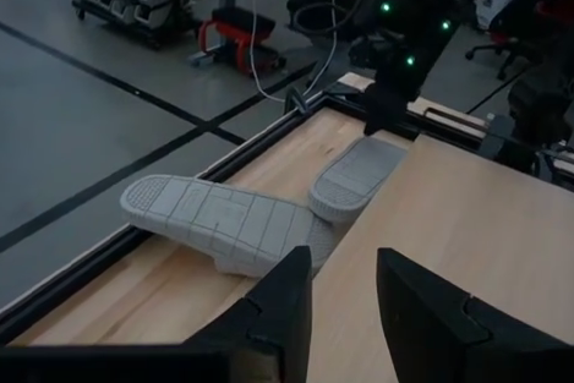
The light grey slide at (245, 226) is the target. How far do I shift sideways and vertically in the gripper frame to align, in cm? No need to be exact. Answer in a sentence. In the end effector's frame, pointing the fingers straight at the light grey slide at (245, 226) calls for a shift of 8 centimetres to the left and 12 centimetres down.
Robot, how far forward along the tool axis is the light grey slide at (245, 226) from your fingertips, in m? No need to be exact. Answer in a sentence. Ignoring sideways offset, the light grey slide at (245, 226) is ahead of the fingertips along the approach axis by 0.31 metres.
